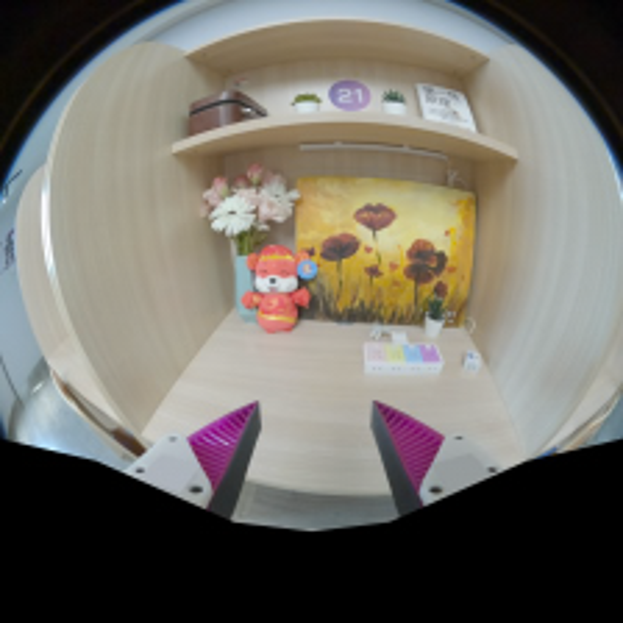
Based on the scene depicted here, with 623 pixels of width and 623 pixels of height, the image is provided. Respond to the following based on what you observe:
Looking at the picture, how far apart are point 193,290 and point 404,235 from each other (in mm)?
560

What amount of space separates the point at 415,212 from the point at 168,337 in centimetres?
67.4

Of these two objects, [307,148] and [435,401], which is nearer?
[435,401]

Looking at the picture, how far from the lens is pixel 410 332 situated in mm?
631

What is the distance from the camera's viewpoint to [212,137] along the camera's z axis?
364 millimetres

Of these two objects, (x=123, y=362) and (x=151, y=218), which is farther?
(x=151, y=218)

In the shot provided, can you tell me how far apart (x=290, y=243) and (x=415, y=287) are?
371 millimetres

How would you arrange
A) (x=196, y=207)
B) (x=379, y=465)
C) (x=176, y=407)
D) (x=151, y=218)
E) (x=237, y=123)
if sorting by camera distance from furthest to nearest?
1. (x=196, y=207)
2. (x=176, y=407)
3. (x=151, y=218)
4. (x=237, y=123)
5. (x=379, y=465)

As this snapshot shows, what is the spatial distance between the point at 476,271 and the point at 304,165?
56.4 cm

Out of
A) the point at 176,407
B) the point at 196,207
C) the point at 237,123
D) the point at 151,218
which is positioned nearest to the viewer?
the point at 237,123

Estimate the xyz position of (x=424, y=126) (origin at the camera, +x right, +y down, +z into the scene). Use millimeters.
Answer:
(199, -328, 300)

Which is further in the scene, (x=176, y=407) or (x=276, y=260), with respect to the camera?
(x=276, y=260)

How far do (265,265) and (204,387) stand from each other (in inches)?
13.07

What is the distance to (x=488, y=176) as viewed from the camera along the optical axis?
41.8cm

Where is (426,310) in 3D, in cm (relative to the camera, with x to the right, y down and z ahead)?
(32.1, -0.2, 62.8)

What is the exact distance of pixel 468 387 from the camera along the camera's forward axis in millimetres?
437

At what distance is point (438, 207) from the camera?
535 millimetres

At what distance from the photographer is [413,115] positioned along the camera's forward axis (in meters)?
0.452

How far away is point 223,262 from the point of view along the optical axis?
27.82 inches

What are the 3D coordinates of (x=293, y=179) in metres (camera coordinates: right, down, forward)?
(-0.052, -0.368, 0.612)

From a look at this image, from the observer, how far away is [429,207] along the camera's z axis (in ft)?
1.772

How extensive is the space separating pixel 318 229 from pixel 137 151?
0.489 metres

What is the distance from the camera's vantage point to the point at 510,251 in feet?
1.271
